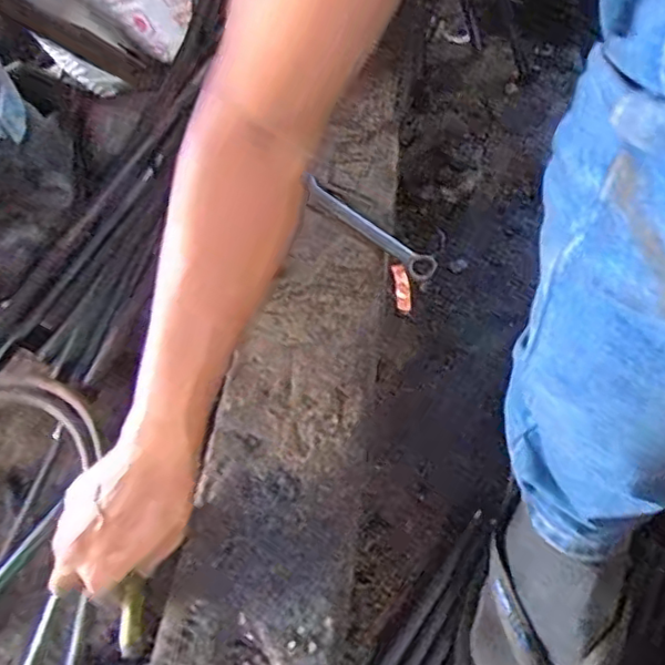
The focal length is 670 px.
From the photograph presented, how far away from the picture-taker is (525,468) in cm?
38.0

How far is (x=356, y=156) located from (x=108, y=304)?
0.28 metres

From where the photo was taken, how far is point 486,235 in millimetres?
693

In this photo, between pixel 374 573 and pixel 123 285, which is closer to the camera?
pixel 374 573

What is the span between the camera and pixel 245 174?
1.295 ft

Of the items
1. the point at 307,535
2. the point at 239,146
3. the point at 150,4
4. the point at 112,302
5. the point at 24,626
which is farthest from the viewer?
the point at 150,4

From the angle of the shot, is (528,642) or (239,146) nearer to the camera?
(239,146)

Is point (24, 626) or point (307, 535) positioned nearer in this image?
point (307, 535)

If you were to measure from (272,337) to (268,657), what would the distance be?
0.24m

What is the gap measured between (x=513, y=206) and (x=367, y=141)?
0.577 ft

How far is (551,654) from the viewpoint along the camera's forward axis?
43.2cm

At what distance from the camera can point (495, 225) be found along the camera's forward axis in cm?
70.3

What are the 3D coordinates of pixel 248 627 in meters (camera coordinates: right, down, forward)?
(-0.054, 0.197, 0.471)

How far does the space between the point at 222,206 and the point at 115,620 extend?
0.34m

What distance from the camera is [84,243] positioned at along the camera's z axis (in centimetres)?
67.1

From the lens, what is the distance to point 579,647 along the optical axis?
1.388 ft

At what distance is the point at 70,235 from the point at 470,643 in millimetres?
497

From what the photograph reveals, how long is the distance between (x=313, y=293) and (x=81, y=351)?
0.721ft

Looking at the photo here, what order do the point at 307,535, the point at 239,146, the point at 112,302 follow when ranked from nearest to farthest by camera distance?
the point at 239,146 < the point at 307,535 < the point at 112,302

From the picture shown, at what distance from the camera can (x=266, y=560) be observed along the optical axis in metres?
0.49

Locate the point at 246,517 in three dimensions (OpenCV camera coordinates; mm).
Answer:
(-61, 134, 508)

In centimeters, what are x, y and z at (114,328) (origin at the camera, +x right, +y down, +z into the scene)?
(-20.0, -0.5, 64.8)

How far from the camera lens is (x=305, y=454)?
52.7 cm
